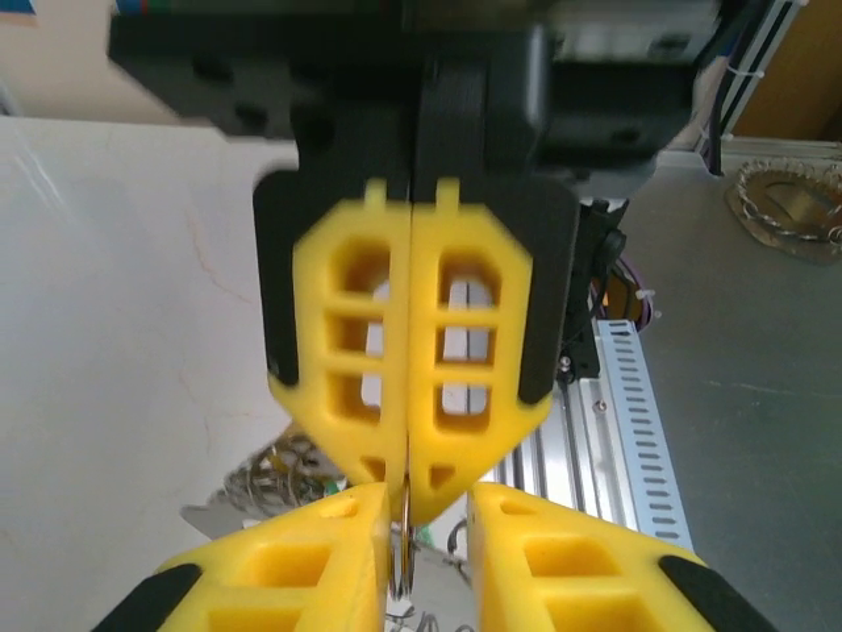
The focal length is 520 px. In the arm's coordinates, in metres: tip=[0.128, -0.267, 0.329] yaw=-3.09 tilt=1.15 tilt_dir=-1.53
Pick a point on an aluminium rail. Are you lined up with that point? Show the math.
Aluminium rail: pixel (604, 444)
Spot straight below the gripper: (430, 513)
Error right in the image ≈ 0.159 m
Error up in the image ≈ 0.168 m
Image right, in the arm's axes = (cos(yaw), sin(yaw)) = (cos(-3.09), sin(-3.09)) = (-0.999, -0.052)
Image up, in the arm's axes = (-sin(yaw), cos(yaw)) = (0.052, -0.999)
Move = error right · image right + error up · image up = 0.159 · (-0.999, -0.052) + 0.168 · (0.052, -0.999) = (-0.150, -0.176) m
Target = tip + move = (0.128, -0.267) + (-0.150, -0.176) = (-0.022, -0.443) m
Length of the move = √((-0.150)² + (-0.176)²) = 0.231 m
Lined up (within 0.02 m)? 0.231 ≥ 0.02, so no
